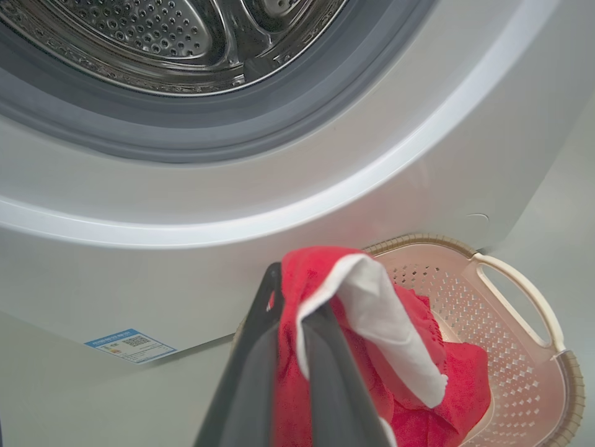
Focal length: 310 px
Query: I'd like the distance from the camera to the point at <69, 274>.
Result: It's about 20.8 centimetres away.
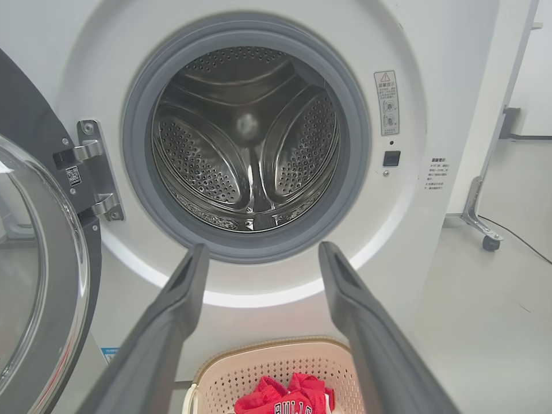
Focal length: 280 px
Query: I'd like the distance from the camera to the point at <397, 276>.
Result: It's about 43.3 centimetres away.
